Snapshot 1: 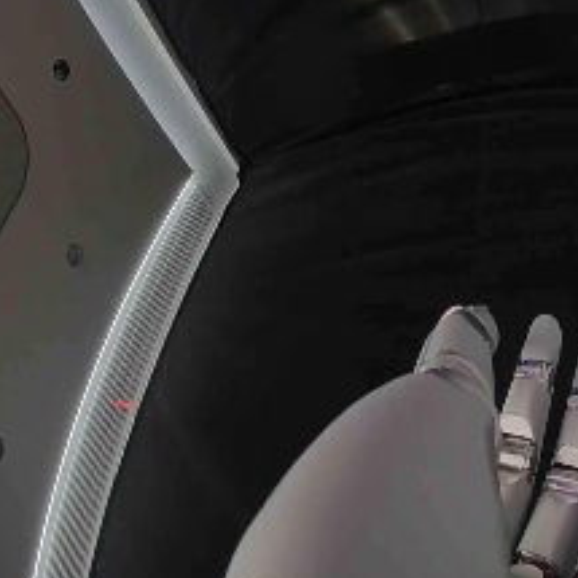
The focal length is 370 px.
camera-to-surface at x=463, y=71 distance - 1.1 meters
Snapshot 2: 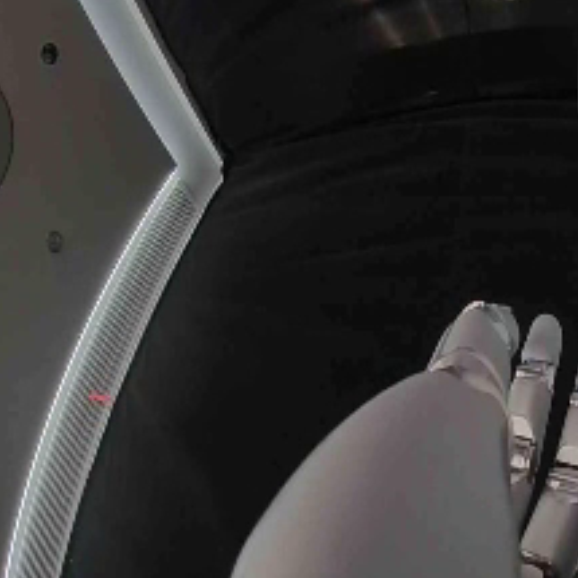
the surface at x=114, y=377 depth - 1.6 meters
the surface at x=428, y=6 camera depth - 1.0 meters
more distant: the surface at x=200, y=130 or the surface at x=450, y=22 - the surface at x=200, y=130
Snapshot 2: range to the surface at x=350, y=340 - 0.9 meters
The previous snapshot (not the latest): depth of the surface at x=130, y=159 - 1.6 meters
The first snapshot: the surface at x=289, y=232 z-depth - 1.4 meters
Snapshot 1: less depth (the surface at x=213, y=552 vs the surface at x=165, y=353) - the surface at x=213, y=552
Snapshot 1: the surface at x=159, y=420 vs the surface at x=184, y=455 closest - the surface at x=184, y=455
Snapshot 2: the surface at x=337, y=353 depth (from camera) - 0.9 meters
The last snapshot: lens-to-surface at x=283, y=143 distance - 1.8 meters
